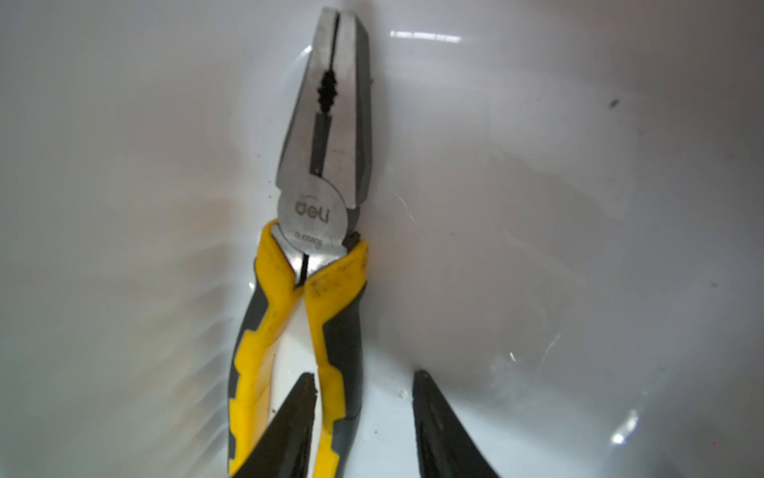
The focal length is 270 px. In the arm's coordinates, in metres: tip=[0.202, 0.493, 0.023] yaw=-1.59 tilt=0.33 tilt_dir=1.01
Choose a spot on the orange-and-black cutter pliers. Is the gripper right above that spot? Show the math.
Orange-and-black cutter pliers: pixel (311, 251)
Going straight down, the gripper lands at: (369, 388)
Offset right in the image ≈ -0.014 m
Offset up in the image ≈ 0.051 m
Image right, in the arm's axes = (cos(yaw), sin(yaw)) = (cos(-1.59), sin(-1.59)) = (-0.019, -1.000)
Image up, in the arm's axes = (-sin(yaw), cos(yaw)) = (1.000, -0.019)
Move = offset right × image right + offset up × image up = -0.014 × (-0.019, -1.000) + 0.051 × (1.000, -0.019) = (0.051, 0.013) m
New position = tip + move = (0.202, 0.493) + (0.051, 0.013) = (0.253, 0.506) m
Distance to move = √(0.051² + 0.013²) = 0.053 m
Lined up (within 0.02 m)? 0.053 ≥ 0.02, so no
